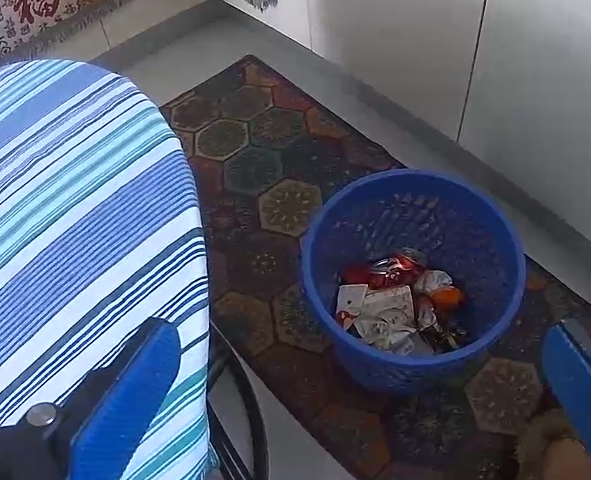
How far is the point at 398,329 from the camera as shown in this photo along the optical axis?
1.954 feet

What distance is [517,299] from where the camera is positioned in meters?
0.419

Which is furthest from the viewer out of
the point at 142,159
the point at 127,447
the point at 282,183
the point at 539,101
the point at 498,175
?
the point at 282,183

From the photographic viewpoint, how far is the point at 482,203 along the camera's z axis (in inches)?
19.58

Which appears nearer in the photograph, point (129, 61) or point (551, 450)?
point (551, 450)

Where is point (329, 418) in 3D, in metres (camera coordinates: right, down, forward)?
(0.044, 0.270, 0.626)

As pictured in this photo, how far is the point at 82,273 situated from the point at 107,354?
60 mm

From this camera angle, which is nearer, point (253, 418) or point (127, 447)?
point (127, 447)

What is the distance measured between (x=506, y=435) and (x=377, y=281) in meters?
0.316

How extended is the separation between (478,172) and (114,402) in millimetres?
819

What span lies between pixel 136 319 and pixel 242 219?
0.605 meters

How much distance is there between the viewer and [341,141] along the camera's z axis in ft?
3.002

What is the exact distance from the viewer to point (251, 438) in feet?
2.030

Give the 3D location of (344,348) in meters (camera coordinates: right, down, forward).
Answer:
(0.050, 0.117, 0.461)

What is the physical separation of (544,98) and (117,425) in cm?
63.0

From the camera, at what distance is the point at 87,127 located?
0.335 metres

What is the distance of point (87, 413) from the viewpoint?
75mm

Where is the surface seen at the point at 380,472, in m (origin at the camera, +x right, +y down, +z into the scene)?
(0.111, 0.343, 0.574)

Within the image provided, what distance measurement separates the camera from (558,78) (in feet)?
1.578

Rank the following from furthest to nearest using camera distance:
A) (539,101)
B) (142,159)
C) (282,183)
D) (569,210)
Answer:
(282,183), (569,210), (539,101), (142,159)

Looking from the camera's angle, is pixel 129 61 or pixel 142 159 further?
pixel 129 61

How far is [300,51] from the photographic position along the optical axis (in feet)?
3.359

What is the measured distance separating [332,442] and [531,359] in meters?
0.343
